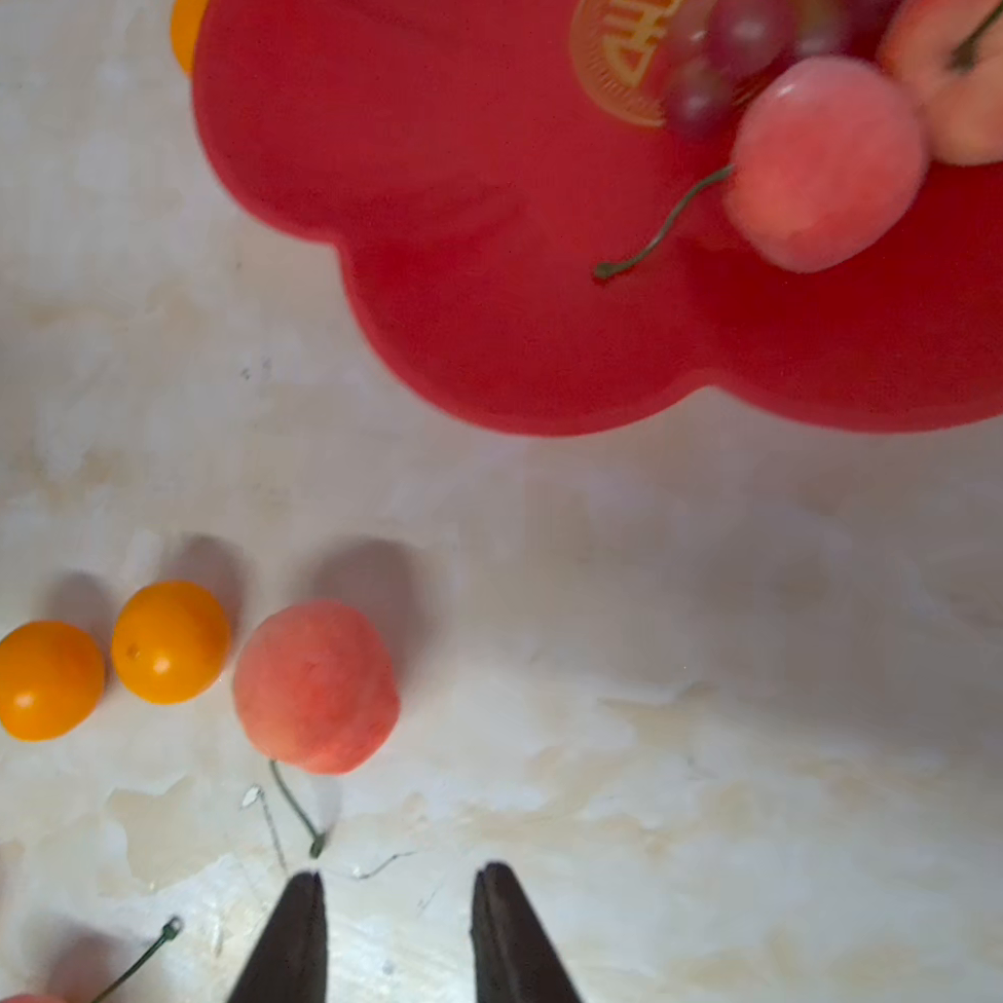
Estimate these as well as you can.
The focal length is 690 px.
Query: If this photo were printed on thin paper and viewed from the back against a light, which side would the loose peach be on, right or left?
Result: right
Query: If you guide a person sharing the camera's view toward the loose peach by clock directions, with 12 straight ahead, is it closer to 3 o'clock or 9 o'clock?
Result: 9 o'clock
